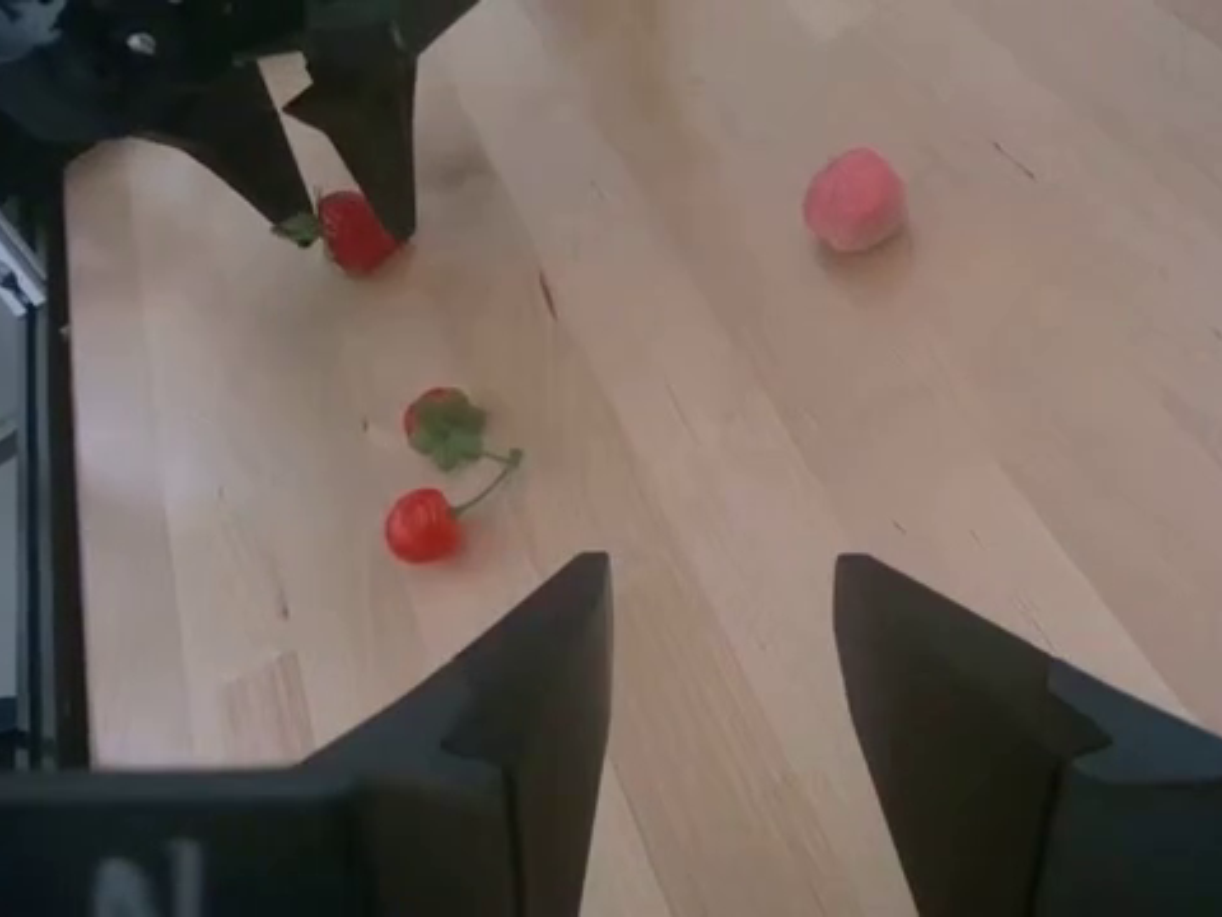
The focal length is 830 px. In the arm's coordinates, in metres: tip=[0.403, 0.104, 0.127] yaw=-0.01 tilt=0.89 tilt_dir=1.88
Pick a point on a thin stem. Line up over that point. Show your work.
Thin stem: at (515, 459)
Where the gripper would land: (888, 745)
Offset right in the image ≈ -0.119 m
Offset up in the image ≈ 0.103 m
Image right, in the arm's axes = (cos(yaw), sin(yaw)) = (cos(-0.01), sin(-0.01)) = (1.000, -0.010)
Image up, in the arm's axes = (-sin(yaw), cos(yaw)) = (0.010, 1.000)
Move = offset right × image right + offset up × image up = -0.119 × (1.000, -0.010) + 0.103 × (0.010, 1.000) = (-0.118, 0.104) m
Target = tip + move = (0.403, 0.104) + (-0.118, 0.104) = (0.285, 0.208) m
Length of the move = √((-0.118)² + 0.104²) = 0.157 m
Lined up before moving (within 0.02 m)? 0.157 ≥ 0.02, so no
